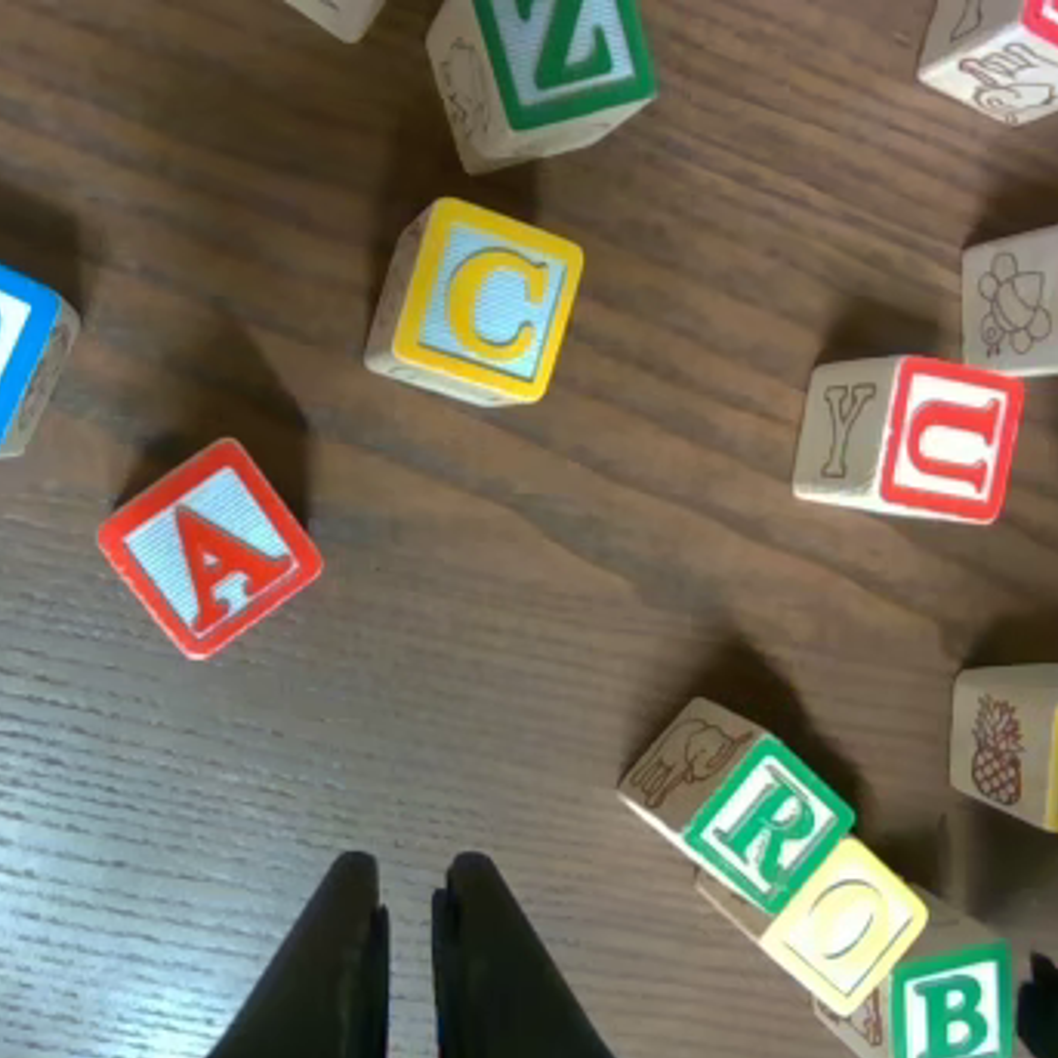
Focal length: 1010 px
A grasp on the yellow block at pixel 849,923 requires a jaw opening of about 2.9 centimeters.
